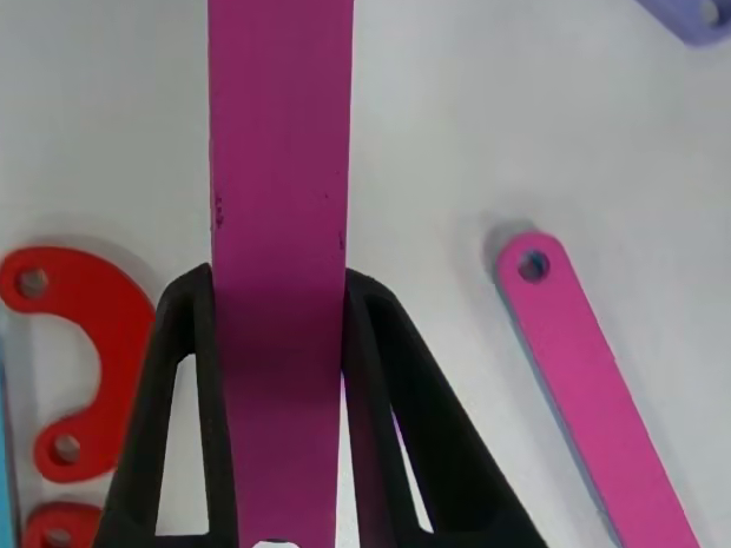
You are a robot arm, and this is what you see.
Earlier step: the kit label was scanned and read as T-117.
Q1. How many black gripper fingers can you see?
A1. Two fingers

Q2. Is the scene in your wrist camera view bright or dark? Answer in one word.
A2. Bright

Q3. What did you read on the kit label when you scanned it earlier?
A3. The kit label read T-117.

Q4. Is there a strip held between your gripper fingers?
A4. Yes, a magenta strip is held between the fingers.

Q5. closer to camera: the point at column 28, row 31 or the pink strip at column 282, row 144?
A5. the pink strip at column 282, row 144

